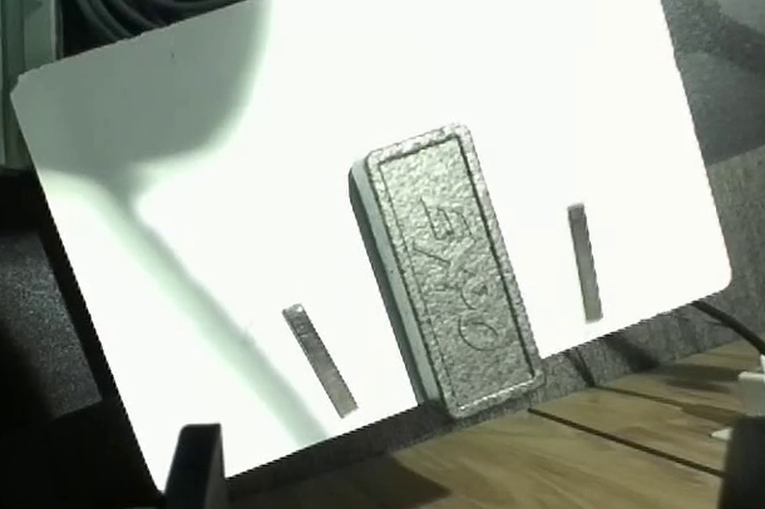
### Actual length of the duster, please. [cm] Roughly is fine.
13 centimeters

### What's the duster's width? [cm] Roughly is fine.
6 centimeters

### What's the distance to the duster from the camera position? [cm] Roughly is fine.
43 centimeters

